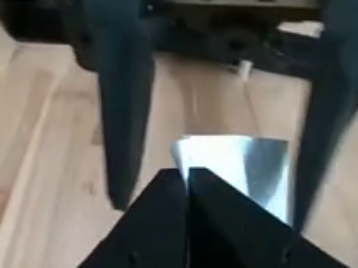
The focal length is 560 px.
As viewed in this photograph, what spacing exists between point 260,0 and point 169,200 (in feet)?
0.361

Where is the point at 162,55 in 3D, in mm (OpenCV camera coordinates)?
(-18, -82, 578)

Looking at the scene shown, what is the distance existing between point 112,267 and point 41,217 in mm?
304

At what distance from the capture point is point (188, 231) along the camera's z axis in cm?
8.8

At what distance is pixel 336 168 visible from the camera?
482 mm

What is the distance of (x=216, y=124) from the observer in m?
0.493

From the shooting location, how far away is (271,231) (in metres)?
0.079

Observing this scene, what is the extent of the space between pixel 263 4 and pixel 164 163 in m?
0.262

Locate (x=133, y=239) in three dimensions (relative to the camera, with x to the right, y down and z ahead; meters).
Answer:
(-0.006, 0.014, 0.075)

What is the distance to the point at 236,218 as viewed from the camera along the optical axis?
83mm

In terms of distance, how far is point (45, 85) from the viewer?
1.580ft

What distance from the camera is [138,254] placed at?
7.1 centimetres

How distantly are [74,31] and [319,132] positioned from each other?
90 millimetres

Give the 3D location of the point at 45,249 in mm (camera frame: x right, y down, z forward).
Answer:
(-81, 70, 337)

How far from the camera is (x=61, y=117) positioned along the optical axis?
1.475 ft

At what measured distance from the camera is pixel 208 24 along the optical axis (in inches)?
7.83
